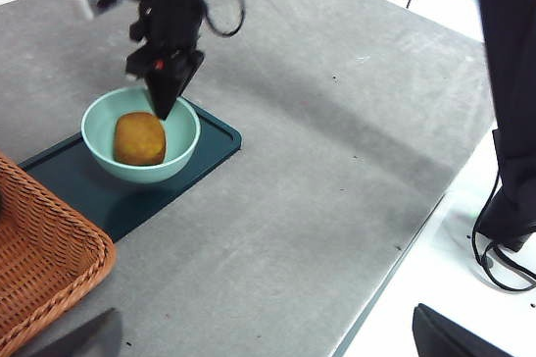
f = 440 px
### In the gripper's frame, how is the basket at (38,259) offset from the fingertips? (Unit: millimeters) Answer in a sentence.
In the end effector's frame, the offset from the fingertips to the basket at (38,259) is 232 mm left, 131 mm down and 298 mm forward.

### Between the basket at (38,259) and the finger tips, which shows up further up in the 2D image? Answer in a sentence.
In the 2D image, the basket at (38,259) appears further up.

